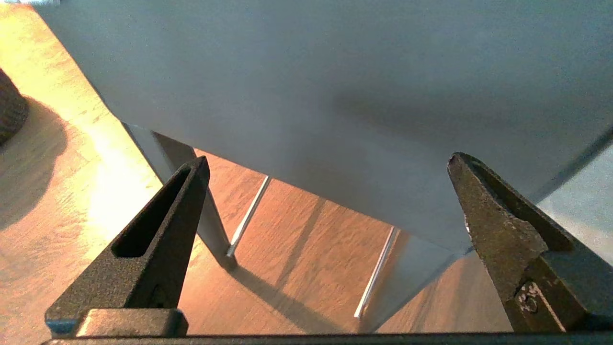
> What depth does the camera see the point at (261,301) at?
28.1 inches
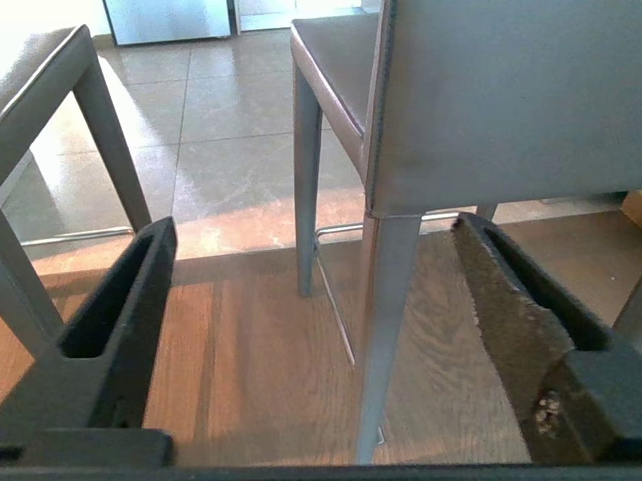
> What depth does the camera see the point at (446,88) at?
10.8 inches
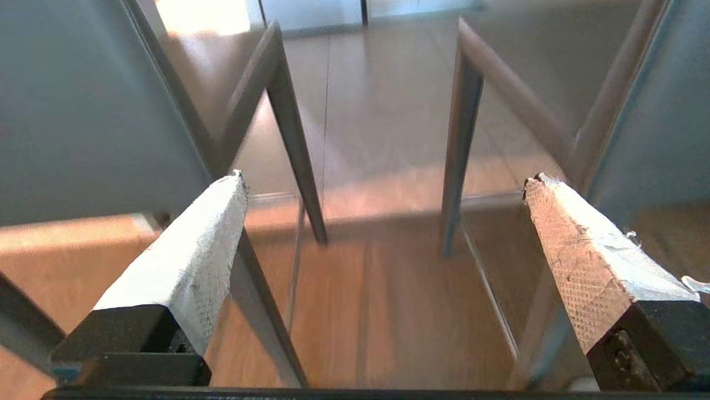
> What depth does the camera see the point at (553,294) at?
15.6 inches
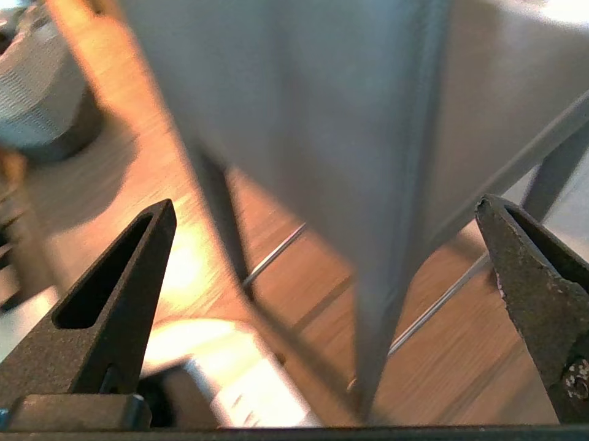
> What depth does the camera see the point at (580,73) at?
15.2 inches
